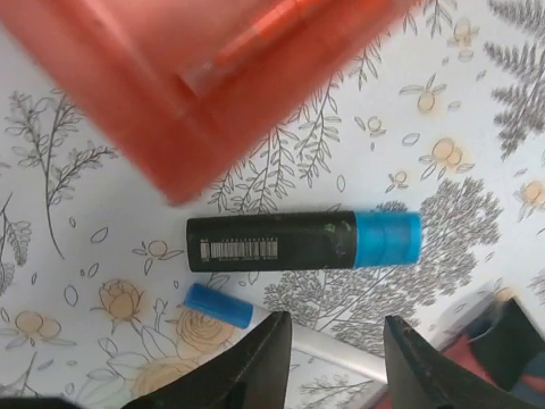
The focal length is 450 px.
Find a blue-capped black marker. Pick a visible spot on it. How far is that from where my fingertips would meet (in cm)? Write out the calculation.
Where the fingertips would meet: at (335, 322), depth ≈ 14.9 cm
Blue-capped black marker: at (327, 239), depth ≈ 19.7 cm
Forward = object depth − fingertip depth = 19.7 − 14.9 = 4.8 cm
Right of the fingertips ≈ -0.4 cm
Down from the fingertips ≈ -3.1 cm
Straight-line distance = √(forward² + right² + down²) = √(4.8² + (-0.4)² + (-3.1)²) = 5.7 cm
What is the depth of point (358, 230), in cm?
19.9
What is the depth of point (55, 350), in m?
0.199
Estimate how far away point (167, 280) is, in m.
0.201
